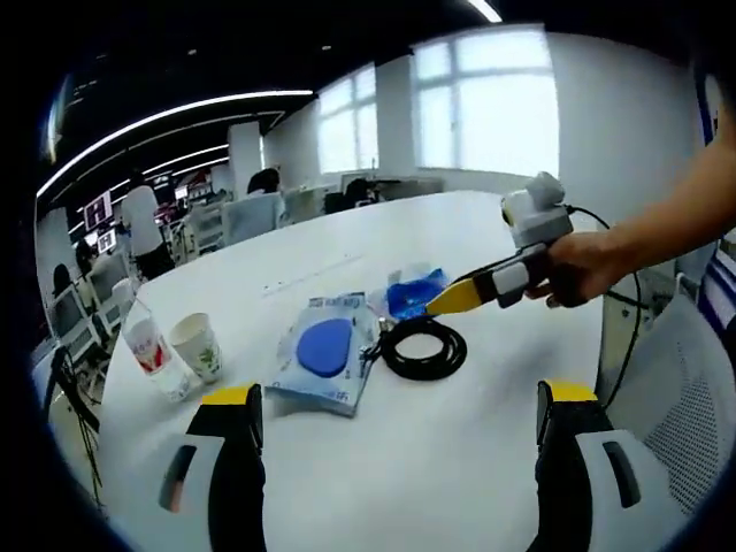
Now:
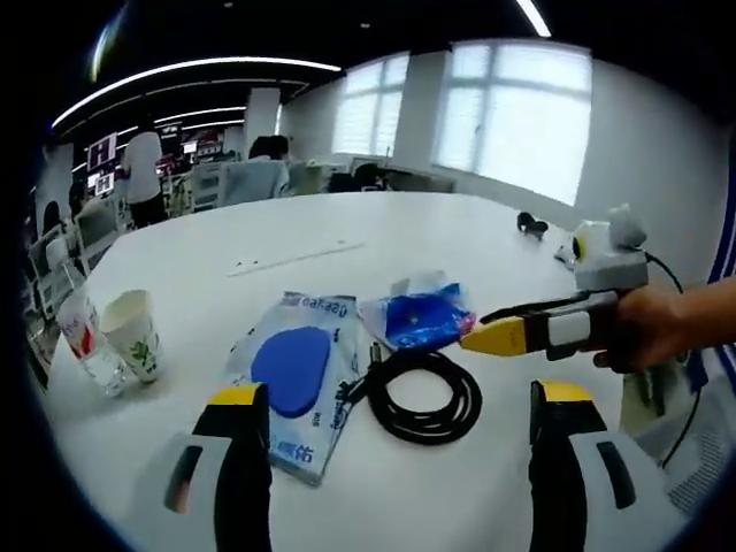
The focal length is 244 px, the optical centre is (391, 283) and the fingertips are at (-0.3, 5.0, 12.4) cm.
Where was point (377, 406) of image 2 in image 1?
[389, 360]
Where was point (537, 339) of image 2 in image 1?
[487, 292]
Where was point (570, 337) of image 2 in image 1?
[513, 284]
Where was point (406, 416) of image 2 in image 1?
[411, 363]
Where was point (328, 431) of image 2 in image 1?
[357, 380]
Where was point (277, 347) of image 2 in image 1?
[312, 336]
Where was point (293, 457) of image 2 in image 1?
[335, 398]
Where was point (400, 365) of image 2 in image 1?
[403, 332]
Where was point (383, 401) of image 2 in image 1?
[393, 357]
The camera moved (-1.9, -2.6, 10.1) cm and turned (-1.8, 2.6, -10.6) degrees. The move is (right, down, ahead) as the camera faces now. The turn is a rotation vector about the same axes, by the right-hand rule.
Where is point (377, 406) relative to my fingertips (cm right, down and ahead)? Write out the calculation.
Same point in image 1: (389, 360)
Lens distortion: too large to triangulate
Estimated depth ≈ 19.3 cm
Right of the camera ≈ -1.2 cm
Down from the camera ≈ 10.6 cm
From the fingertips = (right, down, depth) - fingertips = (-1.2, 10.6, 19.3) - (-0.3, 5.0, 12.4) = (-0.9, 5.6, 6.9) cm
If I closed now, would that point be between the fingertips? no
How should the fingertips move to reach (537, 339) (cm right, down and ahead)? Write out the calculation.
Same point in image 1: (487, 292)
Lens distortion: too large to triangulate
Estimated depth ≈ 15.6 cm
Right of the camera ≈ 11.0 cm
Down from the camera ≈ 4.2 cm
From the fingertips = (right, down, depth) - fingertips = (11.0, 4.2, 15.6) - (-0.3, 5.0, 12.4) = (11.3, -0.8, 3.2) cm
If I closed now, would that point be between the fingertips? no
